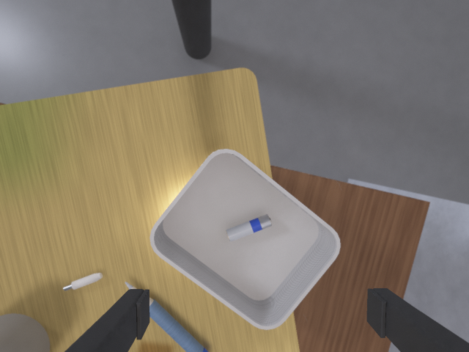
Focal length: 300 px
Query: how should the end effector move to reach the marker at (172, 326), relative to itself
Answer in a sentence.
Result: Move 3.1 in to the left, 4.7 in down and 7.5 in forward.
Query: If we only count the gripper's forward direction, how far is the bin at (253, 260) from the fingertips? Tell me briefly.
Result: 8.1 in forward.
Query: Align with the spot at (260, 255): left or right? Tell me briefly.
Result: right
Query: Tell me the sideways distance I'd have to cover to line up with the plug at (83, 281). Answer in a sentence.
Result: My estimate is 6.9 in to the left.
